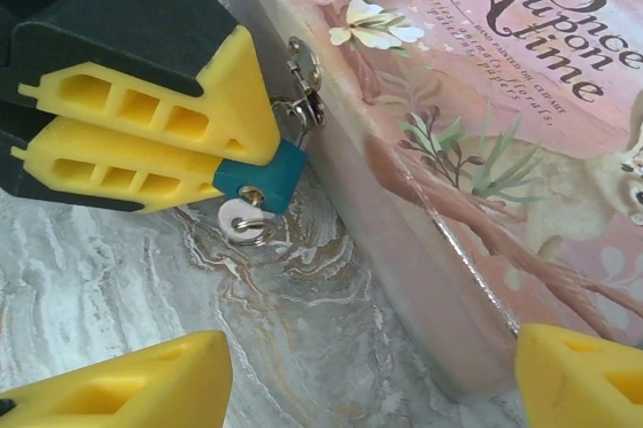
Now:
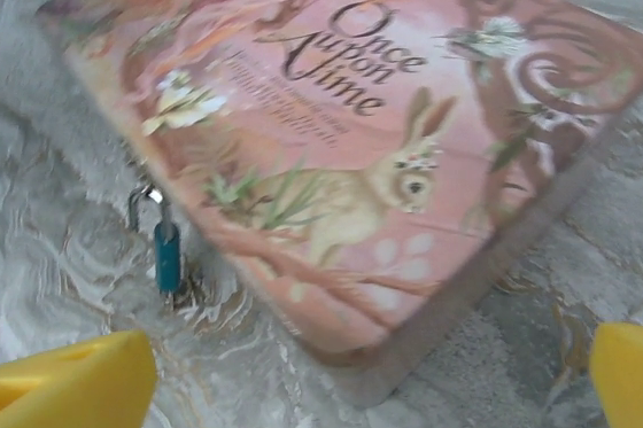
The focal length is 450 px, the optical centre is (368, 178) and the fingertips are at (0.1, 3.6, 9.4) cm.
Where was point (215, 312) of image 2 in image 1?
[310, 254]
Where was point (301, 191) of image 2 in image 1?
[516, 163]
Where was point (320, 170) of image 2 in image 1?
[537, 146]
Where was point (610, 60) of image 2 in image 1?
out of view
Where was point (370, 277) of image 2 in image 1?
[596, 284]
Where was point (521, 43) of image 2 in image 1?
out of view
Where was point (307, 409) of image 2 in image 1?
[396, 385]
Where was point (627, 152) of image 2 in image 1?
out of view
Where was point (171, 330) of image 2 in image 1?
[259, 259]
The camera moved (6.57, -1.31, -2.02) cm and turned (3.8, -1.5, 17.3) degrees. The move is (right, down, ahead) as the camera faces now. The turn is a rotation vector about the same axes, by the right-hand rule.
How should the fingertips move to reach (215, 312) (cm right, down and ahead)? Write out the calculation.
Same point in image 1: (310, 254)
Lens distortion: small
Corrected for the turn = (310, 254) rotated by (-3.8, 1.5, -17.3) degrees = (351, 297)
Disparity in x = 351 - 215 = 136 px
Pixels from centre = 351 - 368 = -17 px
Depth = (focal length × move right - pixels from centre × move ahead) / disparity = (450 × 6.57 - (-17) × (-2.02)) / 136 = (2956.5 - 34.34) / 136 = 2922.16 / 136 = 21.5 cm
Right of the camera = (x - centre x) × depth / focal length = (215 - 368) × 21.5 / 450 = -7.3 cm
Down from the camera = (y - centre y) × depth / focal length = (312 - 178) × 21.5 / 450 = 6.4 cm
From the fingertips = (right, down, depth) - fingertips = (-7.3, 6.4, 21.5) - (0.1, 3.6, 9.4) = (-7.4, 2.8, 12.1) cm
Would the fingertips close on that exact spot? no
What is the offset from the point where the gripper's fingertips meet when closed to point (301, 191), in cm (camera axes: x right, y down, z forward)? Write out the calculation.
Same point in image 1: (516, 163)
Lens distortion: small
Corrected for the turn = (516, 163) rotated by (-3.8, 1.5, -17.3) degrees = (522, 147)
Disparity in x = 522 - 301 = 221 px
Pixels from centre = 522 - 368 = 154 px
Depth = (focal length × move right - pixels from centre × move ahead) / disparity = (450 × 6.57 - 154 × (-2.02)) / 221 = (2956.5 - (-311.08)) / 221 = 3267.58 / 221 = 14.8 cm
Right of the camera = (x - centre x) × depth / focal length = (301 - 368) × 14.8 / 450 = -2.2 cm
Down from the camera = (y - centre y) × depth / focal length = (191 - 178) × 14.8 / 450 = 0.4 cm
From the fingertips = (right, down, depth) - fingertips = (-2.2, 0.4, 14.8) - (0.1, 3.6, 9.4) = (-2.3, -3.2, 5.4) cm
Would the fingertips close on that exact spot? no
